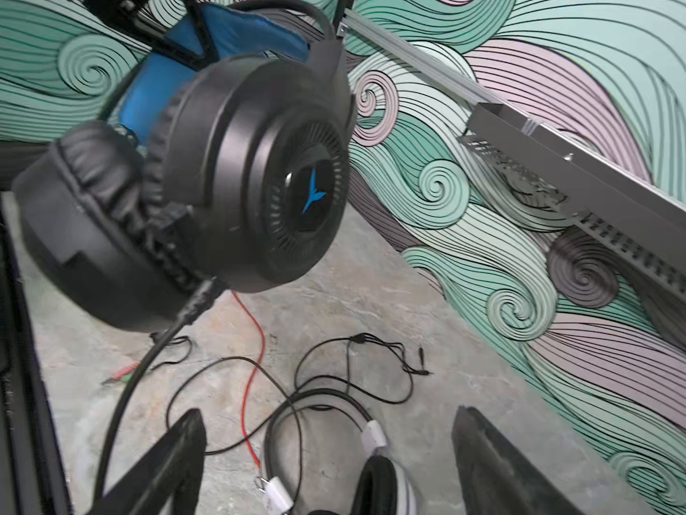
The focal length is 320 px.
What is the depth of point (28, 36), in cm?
52.5
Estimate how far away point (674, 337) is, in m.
0.51
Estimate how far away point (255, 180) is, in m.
0.11
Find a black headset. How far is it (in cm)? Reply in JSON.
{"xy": [228, 208], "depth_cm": 11.4}
